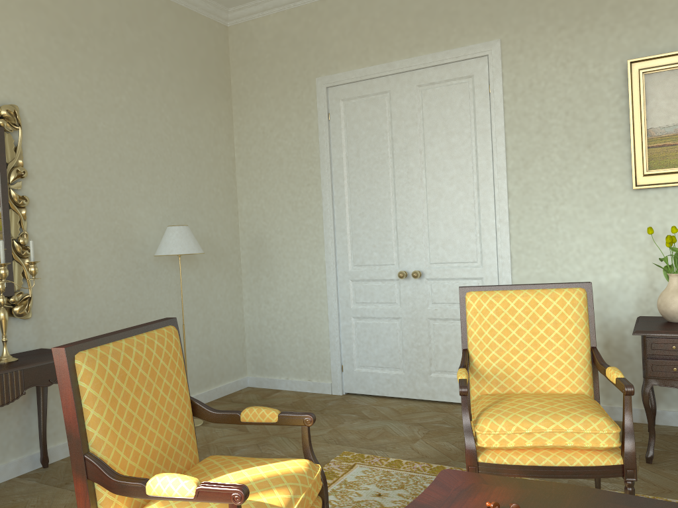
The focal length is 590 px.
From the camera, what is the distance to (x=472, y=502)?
190cm

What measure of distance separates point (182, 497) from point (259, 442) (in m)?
2.52

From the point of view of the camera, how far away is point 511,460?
2488 millimetres

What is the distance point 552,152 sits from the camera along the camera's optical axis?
4.28m

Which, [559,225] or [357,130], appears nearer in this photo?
[559,225]

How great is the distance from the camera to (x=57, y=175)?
401cm

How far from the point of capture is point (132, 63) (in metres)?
4.62

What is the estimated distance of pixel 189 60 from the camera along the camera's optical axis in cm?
518

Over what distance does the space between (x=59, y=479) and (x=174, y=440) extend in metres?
1.93

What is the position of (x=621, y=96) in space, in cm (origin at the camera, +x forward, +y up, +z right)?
(404, 108, 195)

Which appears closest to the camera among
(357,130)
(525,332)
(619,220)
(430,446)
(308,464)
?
(308,464)

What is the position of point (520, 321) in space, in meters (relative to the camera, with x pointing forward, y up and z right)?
(2.99, -0.35, 0.92)

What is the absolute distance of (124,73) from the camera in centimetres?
454

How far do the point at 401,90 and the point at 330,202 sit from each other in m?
1.13

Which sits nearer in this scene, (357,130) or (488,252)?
(488,252)

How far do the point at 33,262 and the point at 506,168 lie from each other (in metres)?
3.29

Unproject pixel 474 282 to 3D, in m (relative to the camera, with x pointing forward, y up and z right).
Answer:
(4.62, -0.23, 1.07)

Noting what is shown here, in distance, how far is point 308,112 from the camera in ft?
17.3

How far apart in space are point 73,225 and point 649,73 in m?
4.06

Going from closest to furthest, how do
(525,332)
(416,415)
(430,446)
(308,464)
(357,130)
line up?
(308,464)
(525,332)
(430,446)
(416,415)
(357,130)

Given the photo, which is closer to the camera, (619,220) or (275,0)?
(619,220)

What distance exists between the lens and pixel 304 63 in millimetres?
5263

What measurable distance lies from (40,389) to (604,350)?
3.82 metres
